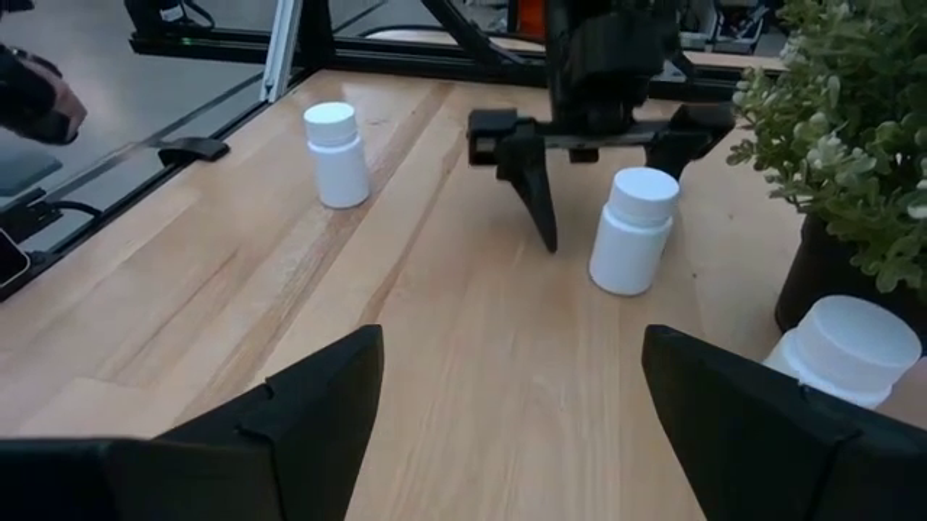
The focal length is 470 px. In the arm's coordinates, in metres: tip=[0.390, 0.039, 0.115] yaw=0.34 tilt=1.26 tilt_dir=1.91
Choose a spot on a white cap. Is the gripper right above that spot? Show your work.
White cap: at (645, 187)
Spot straight below the gripper: below the image
Error right in the image: about 0.087 m
Error up in the image: about 0.155 m
Image right, in the arm's axes = (cos(yaw), sin(yaw)) = (cos(0.34), sin(0.34)) = (0.943, 0.333)
Image up, in the arm's axes = (-sin(yaw), cos(yaw)) = (-0.333, 0.943)
Move = error right * image right + error up * image up = 0.087 * (0.943, 0.333) + 0.155 * (-0.333, 0.943) = (0.030, 0.175) m
Target = tip + move = (0.390, 0.039) + (0.030, 0.175) = (0.420, 0.214) m
Distance to move = sqrt(0.030^2 + 0.175^2) = 0.178 m
Lined up (within 0.02 m)? 0.178 >= 0.02, so no
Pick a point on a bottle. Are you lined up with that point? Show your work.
Bottle: at (635, 223)
Spot straight below the gripper: below the image
Error right in the image: about 0.082 m
Error up in the image: about 0.144 m
Image right, in the arm's axes = (cos(yaw), sin(yaw)) = (cos(0.34), sin(0.34)) = (0.943, 0.333)
Image up, in the arm's axes = (-sin(yaw), cos(yaw)) = (-0.333, 0.943)
Move = error right * image right + error up * image up = 0.082 * (0.943, 0.333) + 0.144 * (-0.333, 0.943) = (0.029, 0.163) m
Target = tip + move = (0.390, 0.039) + (0.029, 0.163) = (0.419, 0.202) m
Distance to move = sqrt(0.029^2 + 0.163^2) = 0.166 m
Lined up (within 0.02 m)? 0.166 >= 0.02, so no
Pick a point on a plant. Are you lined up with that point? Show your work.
Plant: at (835, 117)
Spot straight below the gripper: below the image
Error right in the image: about 0.131 m
Error up in the image: about 0.102 m
Image right, in the arm's axes = (cos(yaw), sin(yaw)) = (cos(0.34), sin(0.34)) = (0.943, 0.333)
Image up, in the arm's axes = (-sin(yaw), cos(yaw)) = (-0.333, 0.943)
Move = error right * image right + error up * image up = 0.131 * (0.943, 0.333) + 0.102 * (-0.333, 0.943) = (0.090, 0.140) m
Target = tip + move = (0.390, 0.039) + (0.090, 0.140) = (0.480, 0.179) m
Distance to move = sqrt(0.090^2 + 0.140^2) = 0.166 m
Lined up (within 0.02 m)? 0.166 >= 0.02, so no
